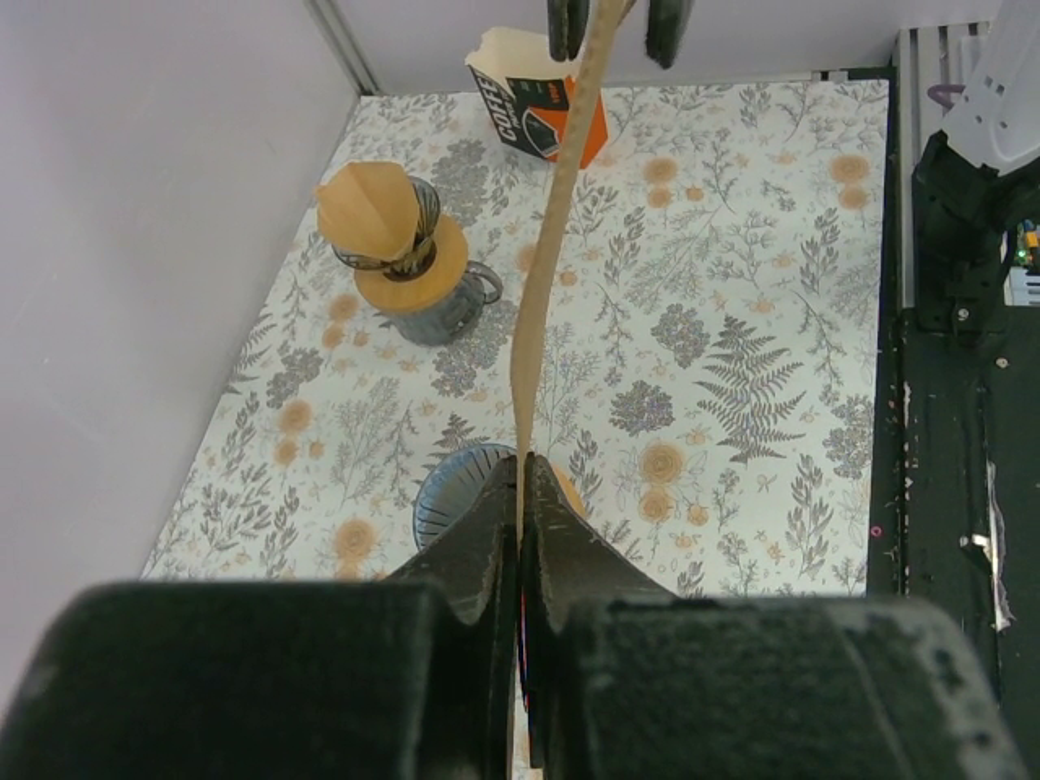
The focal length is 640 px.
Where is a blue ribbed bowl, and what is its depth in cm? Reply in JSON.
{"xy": [452, 486], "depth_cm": 44.7}
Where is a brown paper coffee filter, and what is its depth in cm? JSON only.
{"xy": [366, 203], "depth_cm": 58.9}
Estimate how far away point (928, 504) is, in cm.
52.3
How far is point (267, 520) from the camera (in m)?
0.68
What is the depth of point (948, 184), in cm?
52.2
